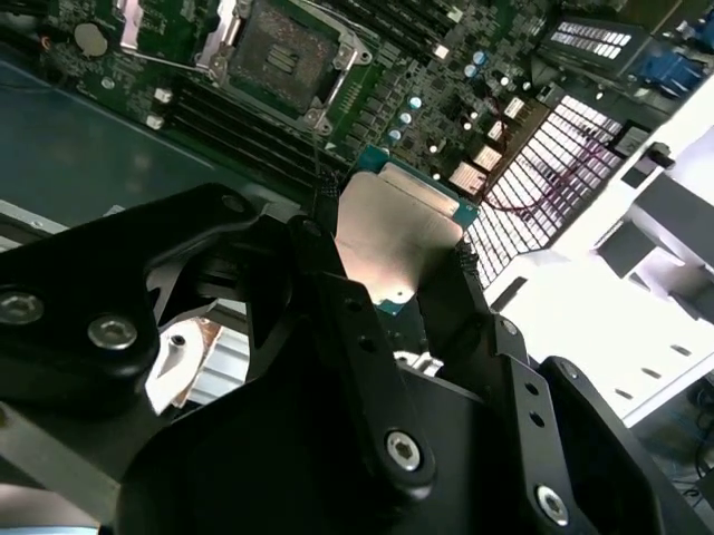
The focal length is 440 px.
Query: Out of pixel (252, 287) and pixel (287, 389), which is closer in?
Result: pixel (287, 389)
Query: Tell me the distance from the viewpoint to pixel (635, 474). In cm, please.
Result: approximately 8 cm
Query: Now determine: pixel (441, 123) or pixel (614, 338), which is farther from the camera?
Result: pixel (614, 338)
